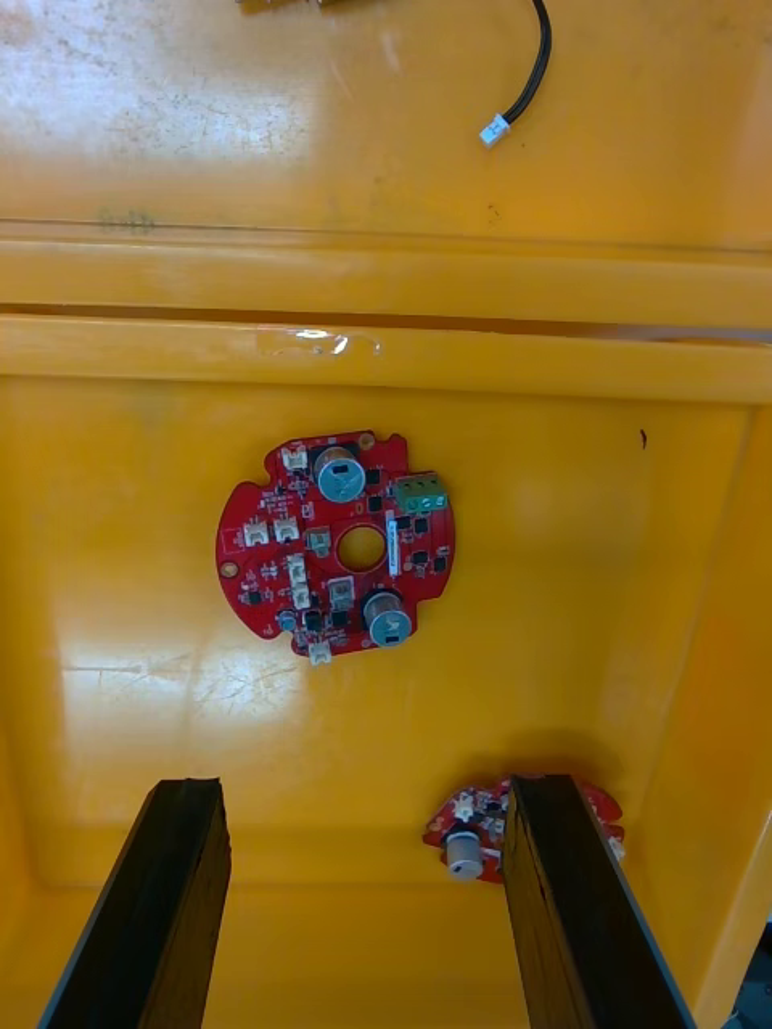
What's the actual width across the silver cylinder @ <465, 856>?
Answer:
The physical width of the silver cylinder @ <465, 856> comes out to 1.6 cm.
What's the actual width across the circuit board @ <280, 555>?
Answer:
Side to side, the width of the circuit board @ <280, 555> is about 9.1 cm.
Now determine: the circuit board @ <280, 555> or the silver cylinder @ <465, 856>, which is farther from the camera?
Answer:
Of the circuit board @ <280, 555> and the silver cylinder @ <465, 856>, the one with the larger depth is the silver cylinder.
